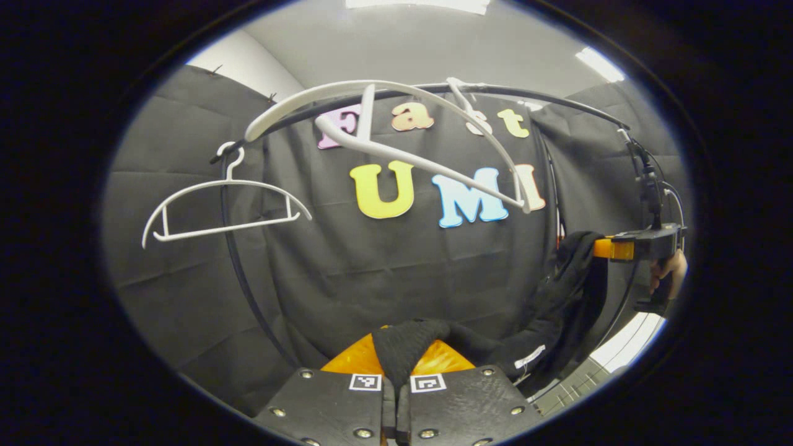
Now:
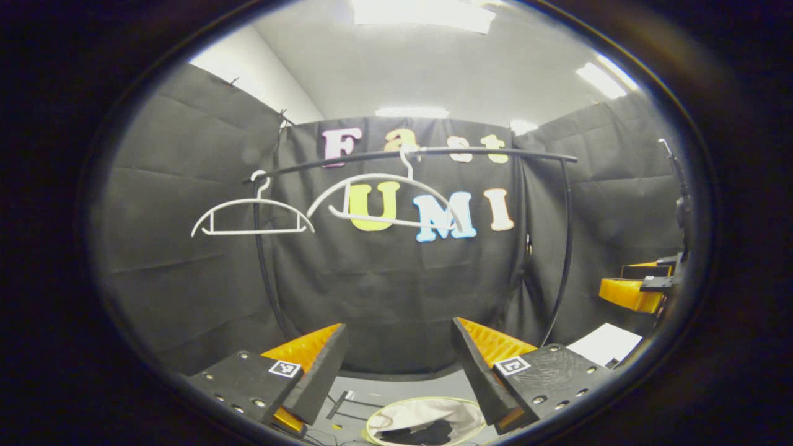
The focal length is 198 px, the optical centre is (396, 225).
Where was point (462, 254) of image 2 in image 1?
[493, 240]
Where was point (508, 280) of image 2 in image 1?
[542, 267]
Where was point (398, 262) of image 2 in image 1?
[421, 255]
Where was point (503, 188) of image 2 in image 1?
[529, 163]
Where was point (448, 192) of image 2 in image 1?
[471, 170]
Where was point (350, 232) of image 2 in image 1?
[359, 223]
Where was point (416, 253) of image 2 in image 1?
[439, 241]
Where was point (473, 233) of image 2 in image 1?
[505, 214]
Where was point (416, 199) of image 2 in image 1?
[435, 178]
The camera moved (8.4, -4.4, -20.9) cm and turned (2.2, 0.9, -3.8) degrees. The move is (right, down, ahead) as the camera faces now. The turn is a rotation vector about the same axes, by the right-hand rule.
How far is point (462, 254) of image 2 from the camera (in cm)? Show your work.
In image 1: (493, 240)
Lens distortion: too large to triangulate
Estimated depth ~ 116.4 cm
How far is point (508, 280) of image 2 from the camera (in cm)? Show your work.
In image 1: (542, 267)
Lens distortion: too large to triangulate
Estimated depth ~ 116.2 cm
